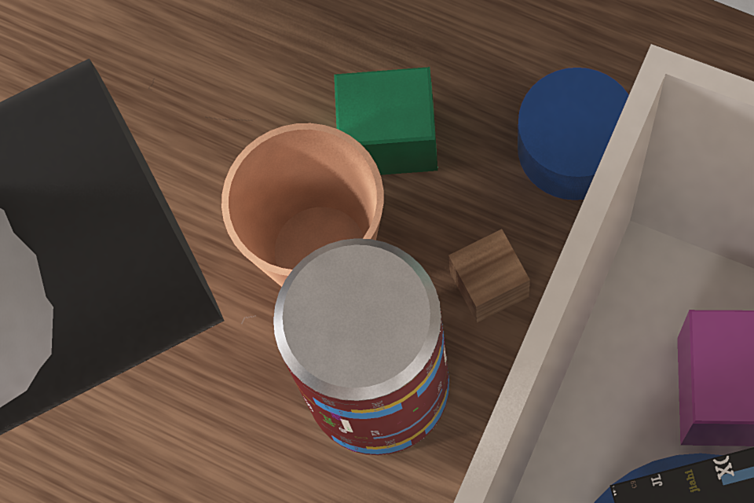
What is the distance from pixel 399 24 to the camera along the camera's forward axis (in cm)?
79.3

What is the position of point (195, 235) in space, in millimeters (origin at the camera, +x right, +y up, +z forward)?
(-88, 8, 767)

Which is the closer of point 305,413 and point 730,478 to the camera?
point 730,478

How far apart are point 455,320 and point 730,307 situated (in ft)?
0.417

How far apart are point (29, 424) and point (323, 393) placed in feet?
0.630

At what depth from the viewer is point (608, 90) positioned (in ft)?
2.428

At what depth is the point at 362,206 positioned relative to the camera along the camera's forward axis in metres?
0.733

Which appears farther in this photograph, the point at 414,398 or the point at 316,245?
the point at 316,245

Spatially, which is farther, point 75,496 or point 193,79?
point 193,79

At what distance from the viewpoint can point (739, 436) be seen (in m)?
0.693

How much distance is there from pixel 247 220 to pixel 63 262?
0.252 meters

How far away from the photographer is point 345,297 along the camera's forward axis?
2.047 feet

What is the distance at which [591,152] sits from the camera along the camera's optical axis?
0.731 metres

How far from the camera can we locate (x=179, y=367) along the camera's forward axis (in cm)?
74.7

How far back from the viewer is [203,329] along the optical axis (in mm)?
514

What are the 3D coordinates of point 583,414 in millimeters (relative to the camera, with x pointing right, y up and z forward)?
(94, -74, 723)

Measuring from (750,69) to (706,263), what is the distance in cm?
10.3
